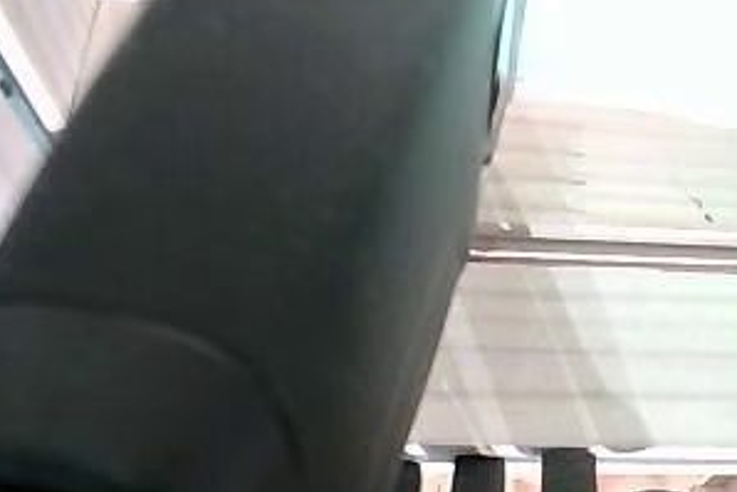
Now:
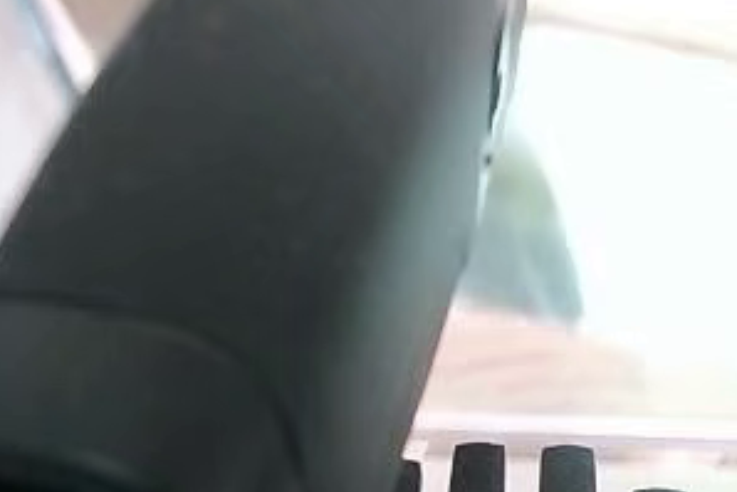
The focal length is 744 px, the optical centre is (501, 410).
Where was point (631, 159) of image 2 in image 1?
out of view
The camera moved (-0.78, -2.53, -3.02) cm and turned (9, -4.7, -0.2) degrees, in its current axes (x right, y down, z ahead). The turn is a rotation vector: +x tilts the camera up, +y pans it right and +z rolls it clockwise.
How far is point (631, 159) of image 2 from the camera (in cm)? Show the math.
Same point in image 1: out of view, so can't triangulate
Depth by eye ≈ 17.6 cm
